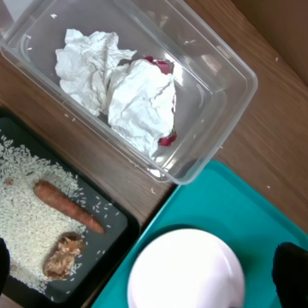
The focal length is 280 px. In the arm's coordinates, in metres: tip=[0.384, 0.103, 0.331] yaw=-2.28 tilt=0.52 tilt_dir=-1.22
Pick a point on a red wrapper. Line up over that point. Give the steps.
Red wrapper: at (161, 68)
Going straight down, the gripper lands at: (80, 175)
Offset right in the picture ≈ 0.108 m
Offset up in the picture ≈ 0.158 m
Picture right, in the arm's axes = (cos(yaw), sin(yaw)) = (cos(-2.28), sin(-2.28)) = (-0.651, -0.759)
Picture up, in the arm's axes = (-sin(yaw), cos(yaw)) = (0.759, -0.651)
Move = offset right * picture right + offset up * picture up = 0.108 * (-0.651, -0.759) + 0.158 * (0.759, -0.651) = (0.050, -0.185) m
Target = tip + move = (0.384, 0.103) + (0.050, -0.185) = (0.434, -0.082) m
Length of the move = sqrt(0.050^2 + (-0.185)^2) = 0.192 m
Already lined up (within 0.02 m)? 0.192 >= 0.02, so no
